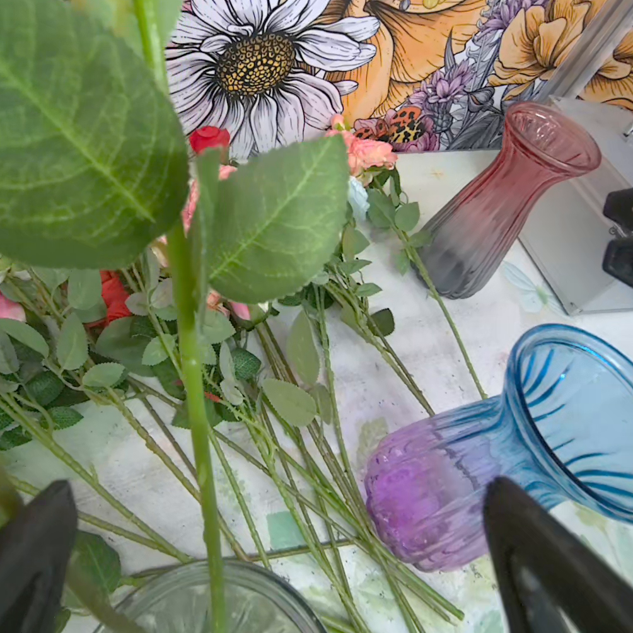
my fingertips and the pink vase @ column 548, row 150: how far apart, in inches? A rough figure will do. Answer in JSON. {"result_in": 17}
